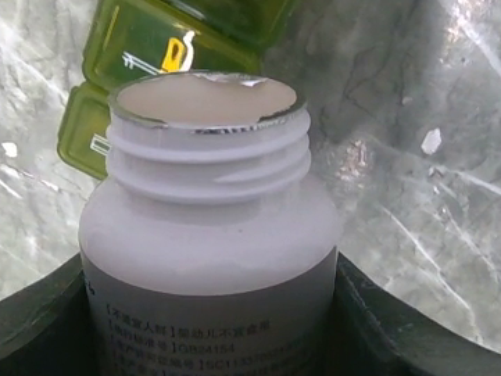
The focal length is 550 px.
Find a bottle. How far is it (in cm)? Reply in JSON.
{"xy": [210, 229], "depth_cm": 8.8}
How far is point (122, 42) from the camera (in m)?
0.13
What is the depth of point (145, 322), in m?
0.09
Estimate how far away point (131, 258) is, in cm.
8.8
